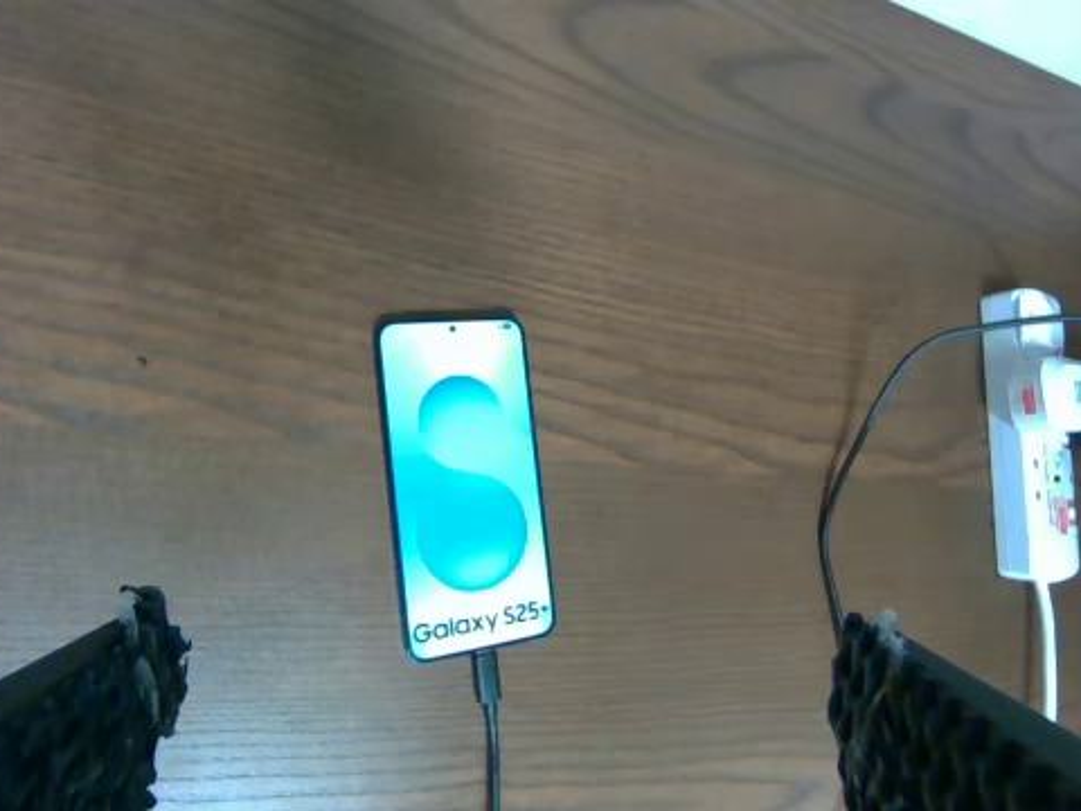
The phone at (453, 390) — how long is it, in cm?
Probably 15.8 centimeters.
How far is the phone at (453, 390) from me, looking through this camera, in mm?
Depth: 347 millimeters.
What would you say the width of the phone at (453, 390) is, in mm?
Close to 74 millimeters.
